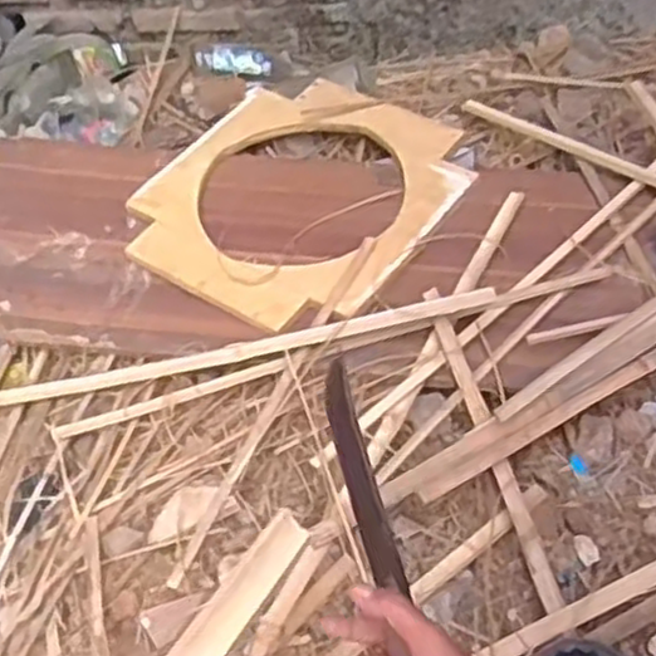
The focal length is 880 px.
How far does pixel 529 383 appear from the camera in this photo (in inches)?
43.77

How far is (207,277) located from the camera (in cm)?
131.8

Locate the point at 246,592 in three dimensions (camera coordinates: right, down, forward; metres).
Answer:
(-0.045, 0.145, 0.478)

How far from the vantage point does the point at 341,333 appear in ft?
3.912

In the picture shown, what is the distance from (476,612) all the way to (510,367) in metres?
0.319

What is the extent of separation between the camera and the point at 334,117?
1513mm

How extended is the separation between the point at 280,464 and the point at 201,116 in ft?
2.539

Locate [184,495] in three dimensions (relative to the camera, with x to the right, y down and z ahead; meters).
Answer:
(-0.184, 0.215, 1.124)

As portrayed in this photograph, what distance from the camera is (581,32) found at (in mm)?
1632

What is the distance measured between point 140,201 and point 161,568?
0.618m

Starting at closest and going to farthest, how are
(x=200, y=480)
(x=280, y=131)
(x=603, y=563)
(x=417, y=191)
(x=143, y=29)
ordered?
(x=603, y=563) → (x=200, y=480) → (x=417, y=191) → (x=280, y=131) → (x=143, y=29)

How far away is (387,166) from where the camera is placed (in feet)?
4.684

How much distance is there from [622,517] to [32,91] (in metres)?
1.264

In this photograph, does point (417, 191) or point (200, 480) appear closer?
point (200, 480)

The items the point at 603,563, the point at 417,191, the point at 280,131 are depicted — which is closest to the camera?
the point at 603,563

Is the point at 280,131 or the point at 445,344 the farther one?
the point at 280,131

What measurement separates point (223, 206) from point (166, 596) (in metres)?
0.612

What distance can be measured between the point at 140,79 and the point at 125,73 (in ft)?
0.215

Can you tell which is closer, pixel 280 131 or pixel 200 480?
pixel 200 480

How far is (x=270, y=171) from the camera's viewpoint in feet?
4.775

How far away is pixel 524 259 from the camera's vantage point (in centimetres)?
126.3

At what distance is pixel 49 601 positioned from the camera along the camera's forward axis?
1.053m

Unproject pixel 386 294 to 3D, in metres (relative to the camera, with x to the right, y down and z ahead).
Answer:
(0.083, -0.046, 1.262)
